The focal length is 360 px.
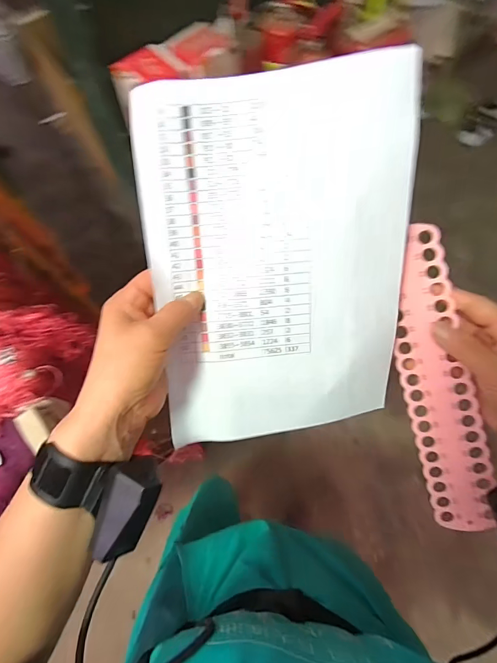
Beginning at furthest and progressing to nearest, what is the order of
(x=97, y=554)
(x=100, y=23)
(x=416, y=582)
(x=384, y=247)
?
(x=416, y=582) → (x=100, y=23) → (x=384, y=247) → (x=97, y=554)

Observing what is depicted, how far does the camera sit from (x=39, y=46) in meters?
1.470

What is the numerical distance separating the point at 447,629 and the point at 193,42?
6.318 feet

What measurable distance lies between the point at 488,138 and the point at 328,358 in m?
2.692

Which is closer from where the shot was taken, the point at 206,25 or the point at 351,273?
the point at 351,273

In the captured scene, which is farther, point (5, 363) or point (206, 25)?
point (206, 25)

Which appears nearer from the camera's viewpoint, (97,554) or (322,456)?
(97,554)

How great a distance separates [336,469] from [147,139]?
135.1 cm

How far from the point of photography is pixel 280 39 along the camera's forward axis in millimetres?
1094

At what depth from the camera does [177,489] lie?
131.6cm

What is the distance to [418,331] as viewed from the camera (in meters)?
0.346

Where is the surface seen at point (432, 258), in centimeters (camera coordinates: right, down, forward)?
(16.4, -6.5, 33.0)

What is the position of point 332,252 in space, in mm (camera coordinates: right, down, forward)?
(67, -63, 290)

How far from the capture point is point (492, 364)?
299 mm

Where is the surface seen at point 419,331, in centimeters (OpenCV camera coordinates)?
(15.8, 0.0, 34.5)

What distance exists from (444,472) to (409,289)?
0.182 meters

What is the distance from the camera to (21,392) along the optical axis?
37.6 centimetres

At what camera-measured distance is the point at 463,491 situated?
0.364 metres

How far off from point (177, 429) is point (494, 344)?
0.941 feet

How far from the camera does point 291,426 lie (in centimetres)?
33.6

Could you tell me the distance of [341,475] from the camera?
1370 millimetres

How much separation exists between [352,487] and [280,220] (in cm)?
131.3

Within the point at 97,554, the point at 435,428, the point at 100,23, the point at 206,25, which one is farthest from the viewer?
the point at 206,25
